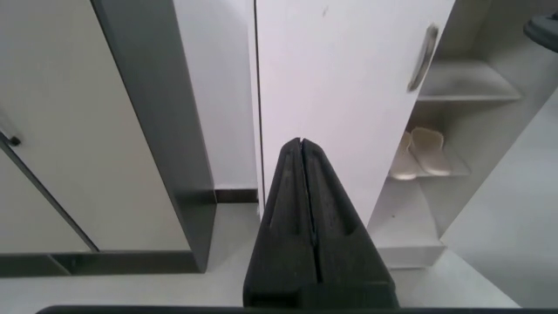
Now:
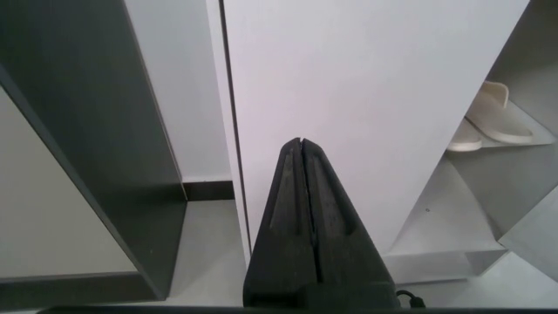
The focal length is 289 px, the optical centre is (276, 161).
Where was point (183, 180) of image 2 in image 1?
[215, 187]
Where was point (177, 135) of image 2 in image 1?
[214, 156]
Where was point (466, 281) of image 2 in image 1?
[424, 269]
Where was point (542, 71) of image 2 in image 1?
[464, 127]
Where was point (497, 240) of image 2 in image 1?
[439, 239]
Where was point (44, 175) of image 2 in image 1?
[154, 189]
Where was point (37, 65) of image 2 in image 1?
[160, 132]
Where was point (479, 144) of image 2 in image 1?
[414, 175]
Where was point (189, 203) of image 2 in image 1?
[218, 205]
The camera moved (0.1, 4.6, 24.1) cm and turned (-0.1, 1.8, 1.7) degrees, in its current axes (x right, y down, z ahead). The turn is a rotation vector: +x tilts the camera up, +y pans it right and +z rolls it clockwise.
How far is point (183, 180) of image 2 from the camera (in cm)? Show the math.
In image 1: (215, 187)
Lens distortion: small
Corrected for the turn = (215, 187) rotated by (0.1, -1.8, -1.7) degrees = (206, 189)
Shift in x = 206 − 183 = 23 px
Pixels from centre = 206 − 276 = -70 px
Depth = (focal length × move right − pixels from centre × move ahead) ÷ shift = (289 × 0.1 − (-70) × 24.1) ÷ 23 = (28.9 − (-1687)) ÷ 23 = 1715.9 ÷ 23 = 74.6 cm
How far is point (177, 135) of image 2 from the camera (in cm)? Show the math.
In image 1: (214, 156)
Lens distortion: small
Corrected for the turn = (214, 156) rotated by (0.1, -1.8, -1.7) degrees = (204, 157)
Shift in x = 204 − 177 = 27 px
Pixels from centre = 204 − 276 = -72 px
Depth = (focal length × move right − pixels from centre × move ahead) ÷ shift = (289 × 0.1 − (-72) × 24.1) ÷ 27 = (28.9 − (-1735.2)) ÷ 27 = 1764.1 ÷ 27 = 65.3 cm
